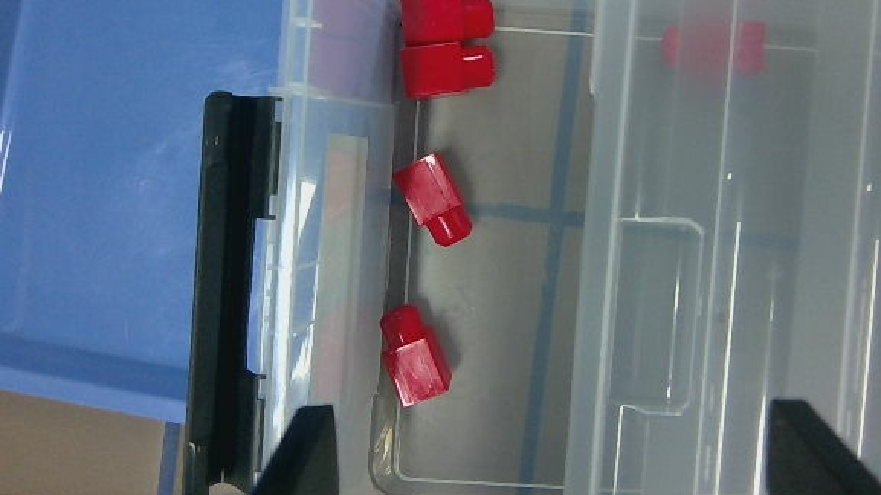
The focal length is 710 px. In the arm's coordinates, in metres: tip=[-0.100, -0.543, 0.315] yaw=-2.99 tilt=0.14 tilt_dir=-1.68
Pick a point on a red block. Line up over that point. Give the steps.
Red block: pixel (416, 362)
Going straight down, the gripper lands at: (499, 262)
Offset right in the image ≈ -0.053 m
Offset up in the image ≈ -0.058 m
Image right, in the arm's axes = (cos(yaw), sin(yaw)) = (cos(-2.99), sin(-2.99)) = (-0.989, -0.151)
Image up, in the arm's axes = (-sin(yaw), cos(yaw)) = (0.151, -0.989)
Move = offset right · image right + offset up · image up = -0.053 · (-0.989, -0.151) + (-0.058) · (0.151, -0.989) = (0.044, 0.065) m
New position = tip + move = (-0.100, -0.543) + (0.044, 0.065) = (-0.056, -0.478) m
Length of the move = √(0.044² + 0.065²) = 0.078 m
Lined up already (within 0.02 m)? 0.078 ≥ 0.02, so no
